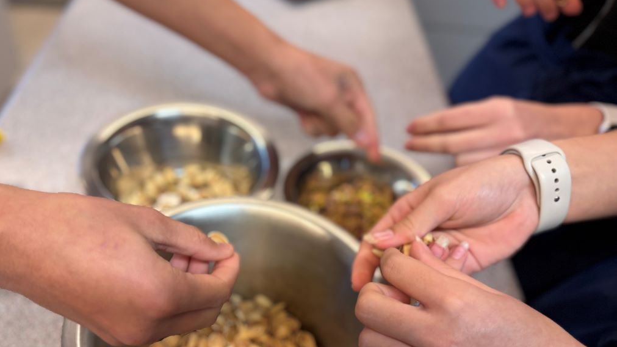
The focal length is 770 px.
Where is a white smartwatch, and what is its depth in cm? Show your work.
Pixel: (547, 179)
Edge pixels: (535, 139), (559, 224)
Apparent size = sqrt((559 - 535)^2 + (224 - 139)^2) = 88 px
Actual size ≈ 5.8 cm
Distance = focal length * actual size / apparent size = 770 * 5.8 / 88 = 50.8 cm
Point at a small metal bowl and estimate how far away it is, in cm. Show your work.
Pixel: (179, 146)
Edge pixels: (84, 149), (272, 143)
Apparent size = sqrt((272 - 84)^2 + (149 - 143)^2) = 188 px
Actual size ≈ 16.1 cm
Distance = focal length * actual size / apparent size = 770 * 16.1 / 188 = 65.9 cm
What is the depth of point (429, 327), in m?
0.411
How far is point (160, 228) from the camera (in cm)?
42.6
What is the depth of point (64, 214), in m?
0.407
